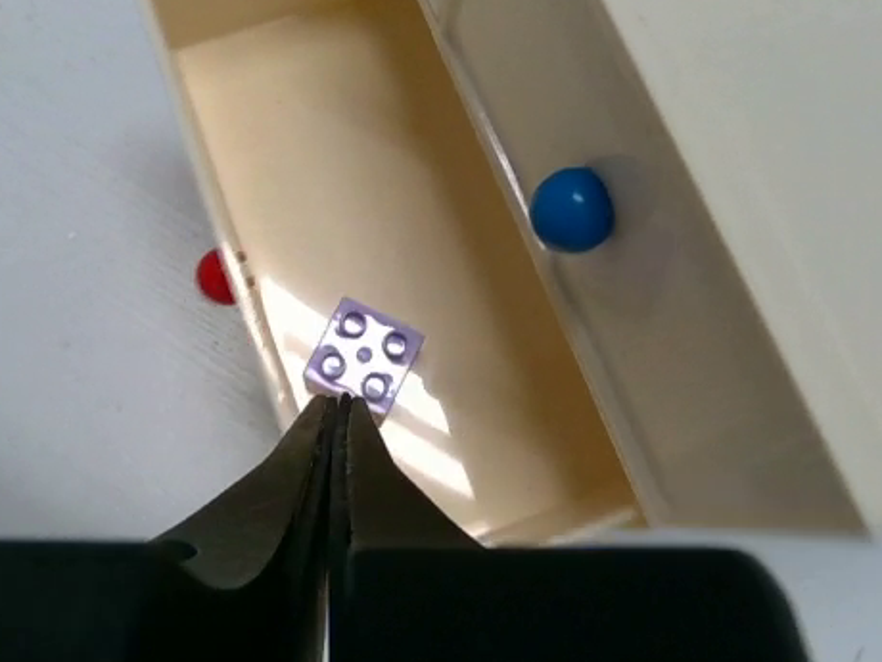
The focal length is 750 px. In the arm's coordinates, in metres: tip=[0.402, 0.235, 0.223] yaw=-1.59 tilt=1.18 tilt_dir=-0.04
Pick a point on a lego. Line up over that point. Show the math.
Lego: at (363, 357)
Spot straight below the gripper: (335, 496)
Gap right in the picture ≈ 0.008 m
Gap up in the picture ≈ 0.038 m
Picture right, in the arm's axes = (cos(yaw), sin(yaw)) = (cos(-1.59), sin(-1.59)) = (-0.019, -1.000)
Picture up, in the arm's axes = (-sin(yaw), cos(yaw)) = (1.000, -0.019)
Move = gap right × picture right + gap up × picture up = 0.008 × (-0.019, -1.000) + 0.038 × (1.000, -0.019) = (0.038, -0.009) m
Goal = tip + move = (0.402, 0.235) + (0.038, -0.009) = (0.440, 0.226) m
Length of the move = √(0.038² + (-0.009)²) = 0.039 m
Lined up already (within 0.02 m)? 0.039 ≥ 0.02, so no
